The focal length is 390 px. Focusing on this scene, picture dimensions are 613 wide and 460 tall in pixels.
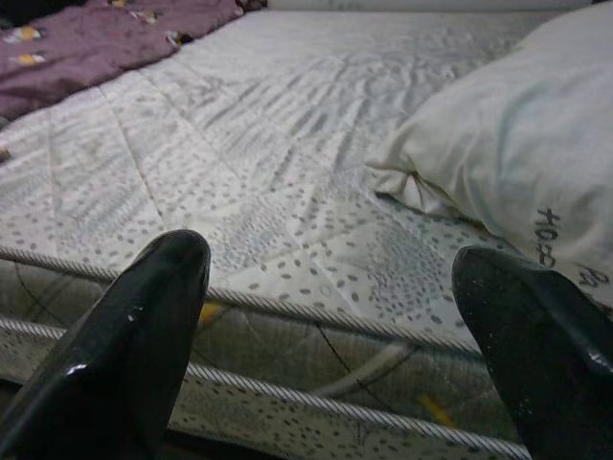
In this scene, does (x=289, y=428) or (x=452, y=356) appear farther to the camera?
(x=289, y=428)

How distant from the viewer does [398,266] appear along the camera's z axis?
1.082ft

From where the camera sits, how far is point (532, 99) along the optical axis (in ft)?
0.951

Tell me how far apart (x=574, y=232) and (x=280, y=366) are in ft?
0.762

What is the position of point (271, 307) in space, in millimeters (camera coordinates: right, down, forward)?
(-29, 61, 300)

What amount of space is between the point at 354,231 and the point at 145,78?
0.663 metres

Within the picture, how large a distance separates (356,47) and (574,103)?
76.4 centimetres

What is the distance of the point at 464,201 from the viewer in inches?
13.39

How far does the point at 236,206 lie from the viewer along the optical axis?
0.409 m

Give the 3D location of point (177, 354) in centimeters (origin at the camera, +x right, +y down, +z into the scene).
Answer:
(-2.7, 2.6, 8.0)

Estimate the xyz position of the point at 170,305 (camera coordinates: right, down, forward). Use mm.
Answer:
(-26, 14, 73)

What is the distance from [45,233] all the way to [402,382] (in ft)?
1.201

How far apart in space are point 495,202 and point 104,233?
0.360 metres

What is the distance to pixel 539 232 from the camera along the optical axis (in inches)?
11.51

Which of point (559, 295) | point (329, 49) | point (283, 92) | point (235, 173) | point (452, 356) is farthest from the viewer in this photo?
point (329, 49)

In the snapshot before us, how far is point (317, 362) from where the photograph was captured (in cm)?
29.2

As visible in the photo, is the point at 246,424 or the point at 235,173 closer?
the point at 246,424

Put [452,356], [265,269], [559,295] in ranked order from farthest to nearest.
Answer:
[265,269], [452,356], [559,295]

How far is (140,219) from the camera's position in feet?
1.302

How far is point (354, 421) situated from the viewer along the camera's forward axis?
30.4 cm

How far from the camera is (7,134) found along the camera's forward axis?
59.6 cm

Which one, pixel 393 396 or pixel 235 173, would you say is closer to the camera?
pixel 393 396

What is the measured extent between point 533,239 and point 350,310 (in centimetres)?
15.6
